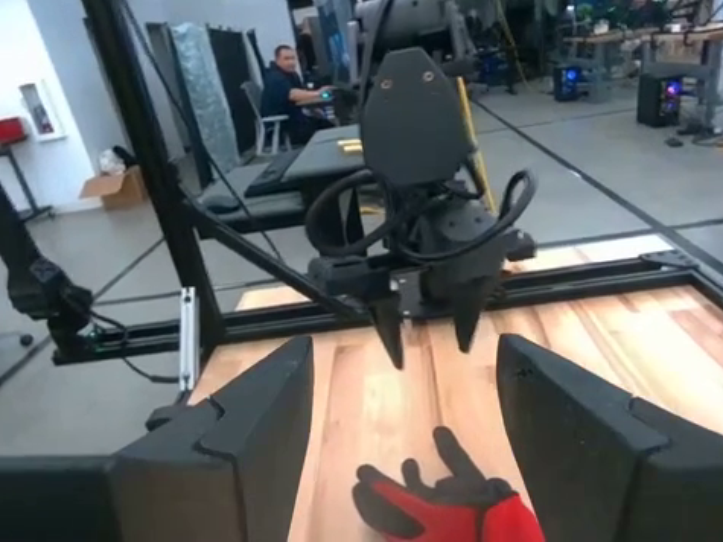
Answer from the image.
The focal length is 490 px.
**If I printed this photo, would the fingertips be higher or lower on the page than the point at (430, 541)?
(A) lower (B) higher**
B

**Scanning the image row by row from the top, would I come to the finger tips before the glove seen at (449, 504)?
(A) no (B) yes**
B

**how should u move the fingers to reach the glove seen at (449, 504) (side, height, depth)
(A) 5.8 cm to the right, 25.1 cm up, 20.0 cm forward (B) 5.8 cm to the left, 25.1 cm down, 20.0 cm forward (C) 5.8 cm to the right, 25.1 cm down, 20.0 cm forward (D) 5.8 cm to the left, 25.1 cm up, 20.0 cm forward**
C

